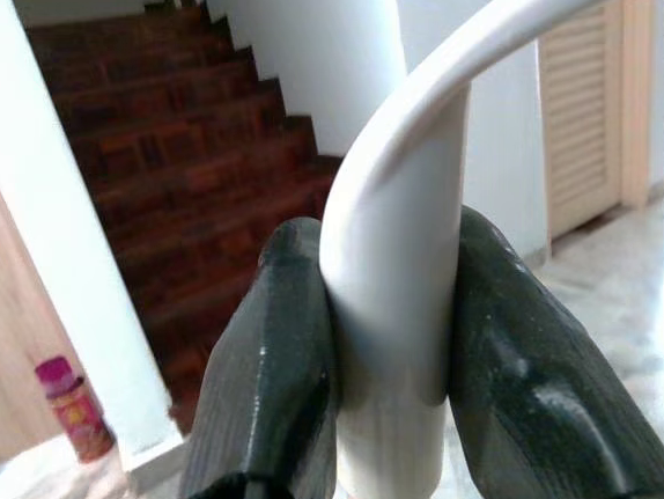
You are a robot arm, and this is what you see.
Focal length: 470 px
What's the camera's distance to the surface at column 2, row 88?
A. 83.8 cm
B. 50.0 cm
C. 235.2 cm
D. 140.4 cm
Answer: A
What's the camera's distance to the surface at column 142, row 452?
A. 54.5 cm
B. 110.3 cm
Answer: B
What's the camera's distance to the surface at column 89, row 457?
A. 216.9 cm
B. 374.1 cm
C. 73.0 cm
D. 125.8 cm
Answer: D
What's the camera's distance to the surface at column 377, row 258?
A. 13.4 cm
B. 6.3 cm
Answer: B
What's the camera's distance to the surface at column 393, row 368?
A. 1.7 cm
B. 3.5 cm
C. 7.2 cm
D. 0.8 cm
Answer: C
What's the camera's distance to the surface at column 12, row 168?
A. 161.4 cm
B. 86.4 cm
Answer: B
